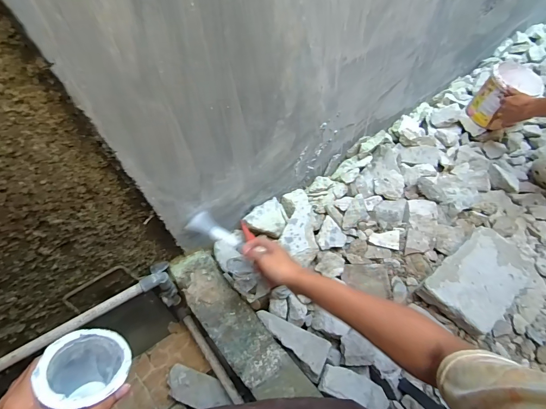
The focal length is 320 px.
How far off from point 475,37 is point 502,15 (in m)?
0.162

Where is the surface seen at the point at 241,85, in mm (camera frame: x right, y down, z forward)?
(-56, -217, 588)

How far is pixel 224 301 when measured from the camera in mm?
762

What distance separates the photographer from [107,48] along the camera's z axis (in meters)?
0.423

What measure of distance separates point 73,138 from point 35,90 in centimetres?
8.1

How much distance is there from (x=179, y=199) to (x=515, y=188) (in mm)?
951

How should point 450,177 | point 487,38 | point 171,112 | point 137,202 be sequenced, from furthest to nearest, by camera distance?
point 487,38
point 450,177
point 137,202
point 171,112

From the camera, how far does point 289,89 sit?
675 millimetres

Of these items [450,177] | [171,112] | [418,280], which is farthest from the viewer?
[450,177]

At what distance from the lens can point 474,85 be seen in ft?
3.952

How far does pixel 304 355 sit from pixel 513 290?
1.621ft

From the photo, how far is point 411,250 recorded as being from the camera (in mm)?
834

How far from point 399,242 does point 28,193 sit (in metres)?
0.797

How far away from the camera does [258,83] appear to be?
24.02 inches

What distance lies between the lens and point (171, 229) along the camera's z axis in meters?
0.717

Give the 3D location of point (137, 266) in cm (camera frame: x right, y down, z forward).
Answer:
(-30.5, 14.1, 74.6)

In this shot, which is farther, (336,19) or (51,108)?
(336,19)

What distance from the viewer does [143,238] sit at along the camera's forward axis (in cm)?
70.9

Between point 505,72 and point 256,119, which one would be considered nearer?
point 256,119

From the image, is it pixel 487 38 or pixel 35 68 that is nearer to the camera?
pixel 35 68

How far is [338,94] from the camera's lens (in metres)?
0.800

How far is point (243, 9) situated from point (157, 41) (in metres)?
0.145

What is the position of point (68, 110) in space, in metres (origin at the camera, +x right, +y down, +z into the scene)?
(-0.277, -0.129, 0.456)
